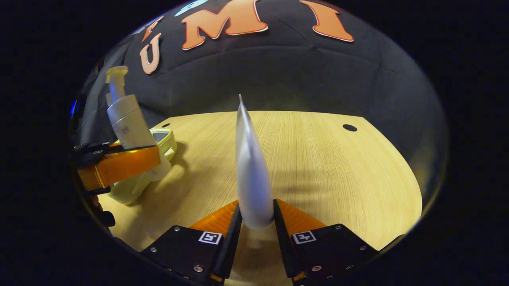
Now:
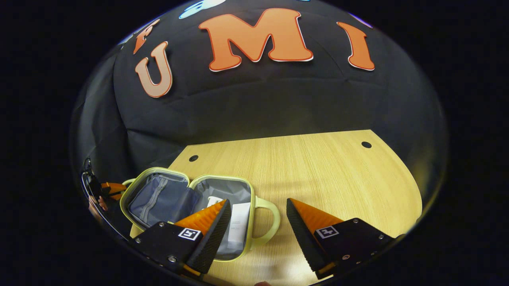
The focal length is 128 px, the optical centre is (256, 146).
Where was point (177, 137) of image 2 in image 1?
[160, 108]
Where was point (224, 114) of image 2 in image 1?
[192, 86]
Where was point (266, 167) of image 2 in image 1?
[210, 133]
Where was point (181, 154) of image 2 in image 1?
[159, 123]
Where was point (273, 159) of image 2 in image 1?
[222, 127]
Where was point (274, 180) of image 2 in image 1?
[207, 144]
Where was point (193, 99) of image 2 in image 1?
[171, 74]
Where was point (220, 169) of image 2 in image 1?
[177, 133]
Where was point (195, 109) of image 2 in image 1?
[172, 81]
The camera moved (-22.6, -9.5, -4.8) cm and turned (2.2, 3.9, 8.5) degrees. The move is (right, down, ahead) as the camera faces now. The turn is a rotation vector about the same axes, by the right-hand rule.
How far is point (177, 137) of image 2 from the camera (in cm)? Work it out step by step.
Match in image 1: (160, 108)
Lens distortion: too large to triangulate
Depth ≈ 61.2 cm
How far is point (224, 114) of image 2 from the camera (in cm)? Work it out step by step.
Match in image 1: (192, 86)
Lens distortion: too large to triangulate
Depth ≈ 50.1 cm
